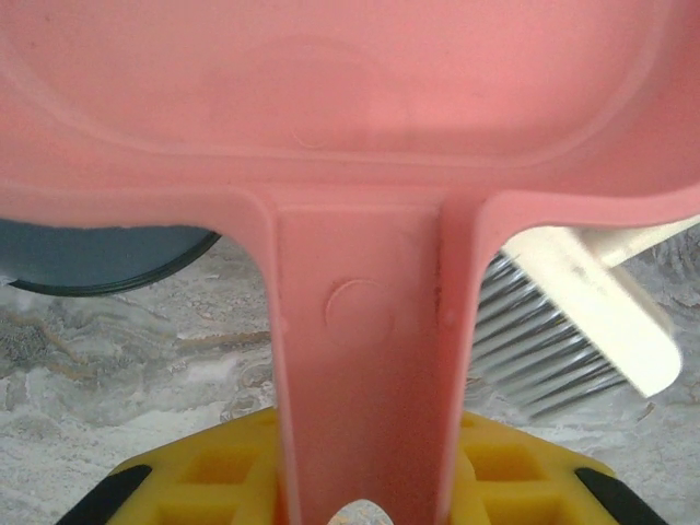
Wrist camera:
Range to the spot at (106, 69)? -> Seen from the camera, the spot at (106, 69) lies at a depth of 7.8 cm.
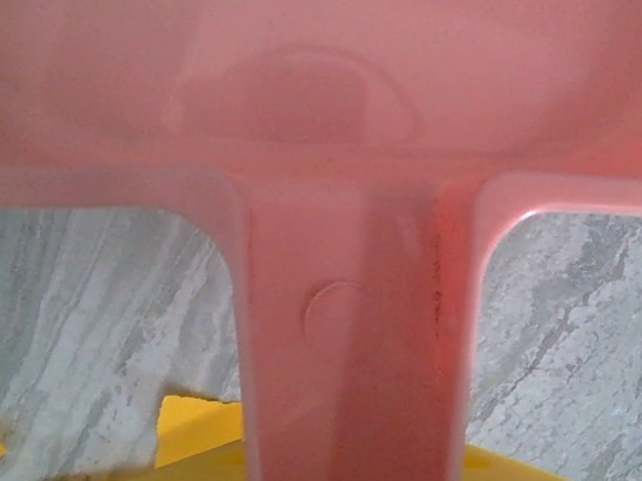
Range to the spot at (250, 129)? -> Seen from the camera, the spot at (250, 129) lies at a depth of 9.6 cm.
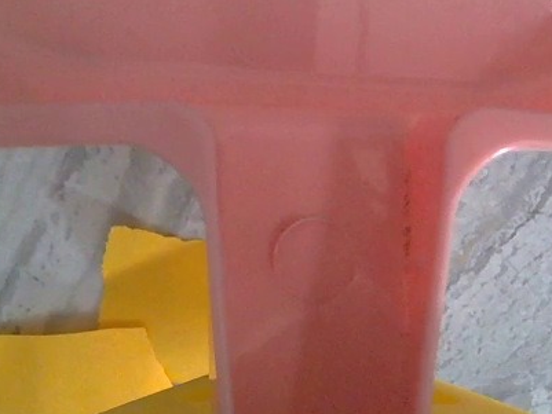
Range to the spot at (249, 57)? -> Seen from the camera, the spot at (249, 57) lies at a depth of 9.4 cm.
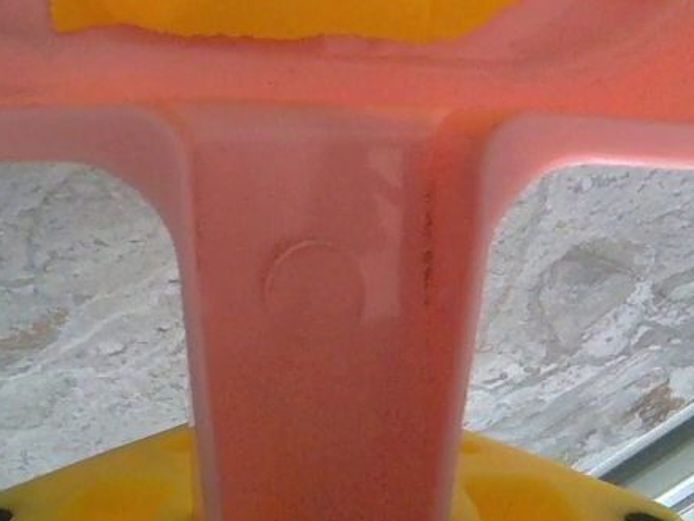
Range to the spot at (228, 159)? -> Seen from the camera, the spot at (228, 159) lies at a depth of 4.9 cm.
